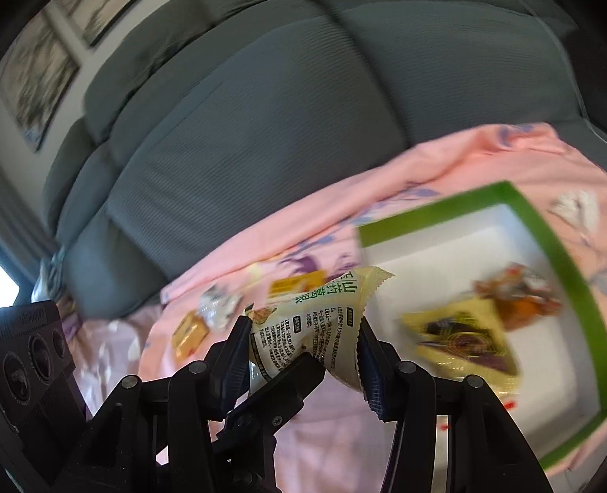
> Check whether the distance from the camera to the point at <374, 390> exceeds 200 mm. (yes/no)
No
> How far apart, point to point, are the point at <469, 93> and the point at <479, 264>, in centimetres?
Roughly 33.8 cm.
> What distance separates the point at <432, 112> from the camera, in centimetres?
Depth: 34.8 cm.
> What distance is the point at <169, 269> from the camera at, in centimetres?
The depth is 55.3 cm.
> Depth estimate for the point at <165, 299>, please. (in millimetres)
About 555 mm from the camera.
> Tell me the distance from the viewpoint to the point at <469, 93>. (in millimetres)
Depth: 304 mm.
